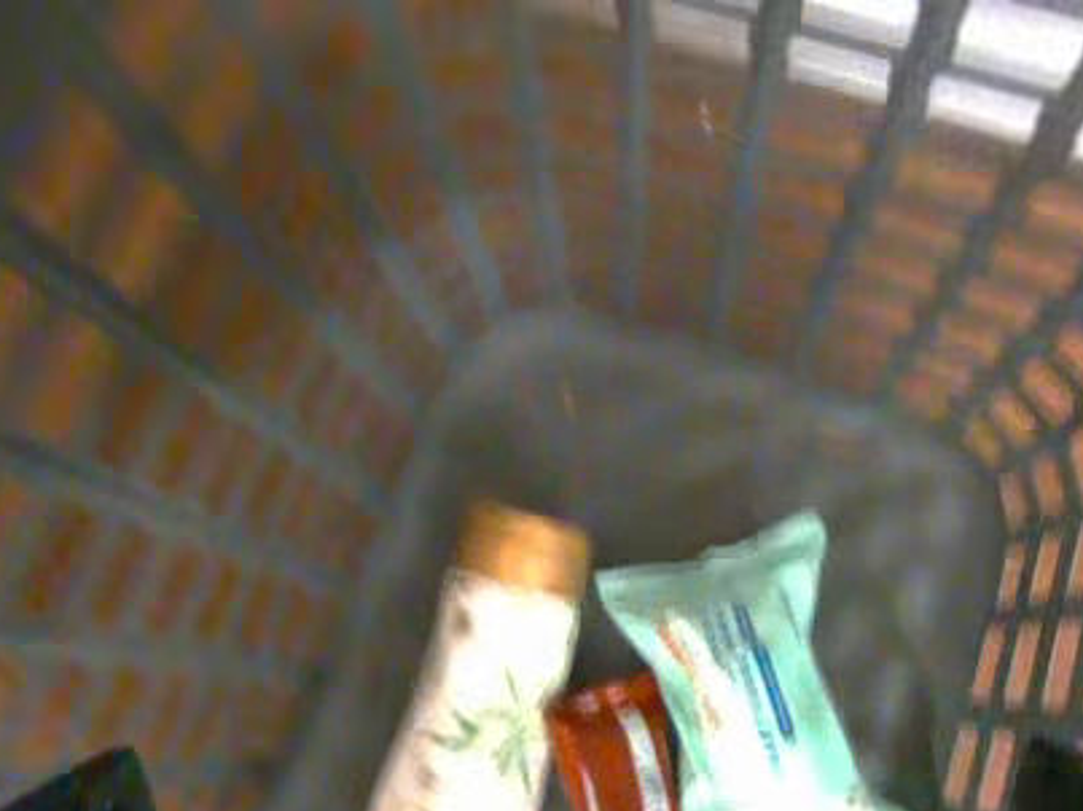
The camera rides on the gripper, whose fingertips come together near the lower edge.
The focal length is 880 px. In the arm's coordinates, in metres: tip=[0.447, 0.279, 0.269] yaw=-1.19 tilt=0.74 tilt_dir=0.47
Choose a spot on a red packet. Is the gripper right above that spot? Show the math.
Red packet: at (627, 804)
Spot straight below the gripper: (632, 756)
Error right in the picture ≈ -0.001 m
Error up in the picture ≈ -0.017 m
Picture right, in the arm's axes = (cos(yaw), sin(yaw)) = (cos(-1.19), sin(-1.19)) = (0.372, -0.928)
Picture up, in the arm's axes = (-sin(yaw), cos(yaw)) = (0.928, 0.372)
Move = error right · picture right + error up · picture up = -0.001 · (0.372, -0.928) + (-0.017) · (0.928, 0.372) = (-0.016, -0.005) m
Target = tip + move = (0.447, 0.279) + (-0.016, -0.005) = (0.431, 0.274) m
Length of the move = √((-0.016)² + (-0.005)²) = 0.017 m
Lined up (within 0.02 m)? 0.017 < 0.02, so yes
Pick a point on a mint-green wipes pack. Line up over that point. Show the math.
Mint-green wipes pack: at (761, 712)
Spot straight below the gripper: (632, 756)
Error right in the picture ≈ 0.045 m
Error up in the picture ≈ 0.014 m
Picture right, in the arm's axes = (cos(yaw), sin(yaw)) = (cos(-1.19), sin(-1.19)) = (0.372, -0.928)
Picture up, in the arm's axes = (-sin(yaw), cos(yaw)) = (0.928, 0.372)
Move = error right · picture right + error up · picture up = 0.045 · (0.372, -0.928) + 0.014 · (0.928, 0.372) = (0.030, -0.037) m
Target = tip + move = (0.447, 0.279) + (0.030, -0.037) = (0.477, 0.242) m
Length of the move = √(0.030² + (-0.037)²) = 0.048 m
Lined up already (within 0.02 m)? 0.048 ≥ 0.02, so no
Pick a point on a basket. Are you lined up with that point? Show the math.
Basket: at (130, 404)
Spot straight below the gripper: (632, 756)
Error right in the picture ≈ -0.113 m
Error up in the picture ≈ 0.080 m
Picture right, in the arm's axes = (cos(yaw), sin(yaw)) = (cos(-1.19), sin(-1.19)) = (0.372, -0.928)
Picture up, in the arm's axes = (-sin(yaw), cos(yaw)) = (0.928, 0.372)
Move = error right · picture right + error up · picture up = -0.113 · (0.372, -0.928) + 0.080 · (0.928, 0.372) = (0.032, 0.135) m
Target = tip + move = (0.447, 0.279) + (0.032, 0.135) = (0.479, 0.414) m
Length of the move = √(0.032² + 0.135²) = 0.139 m
Lined up (within 0.02 m)? 0.139 ≥ 0.02, so no
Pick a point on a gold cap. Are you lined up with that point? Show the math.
Gold cap: at (525, 549)
Spot straight below the gripper: (632, 756)
Error right in the picture ≈ -0.038 m
Error up in the picture ≈ 0.070 m
Picture right, in the arm's axes = (cos(yaw), sin(yaw)) = (cos(-1.19), sin(-1.19)) = (0.372, -0.928)
Picture up, in the arm's axes = (-sin(yaw), cos(yaw)) = (0.928, 0.372)
Move = error right · picture right + error up · picture up = -0.038 · (0.372, -0.928) + 0.070 · (0.928, 0.372) = (0.051, 0.061) m
Target = tip + move = (0.447, 0.279) + (0.051, 0.061) = (0.498, 0.340) m
Length of the move = √(0.051² + 0.061²) = 0.080 m
Lined up (within 0.02 m)? 0.080 ≥ 0.02, so no
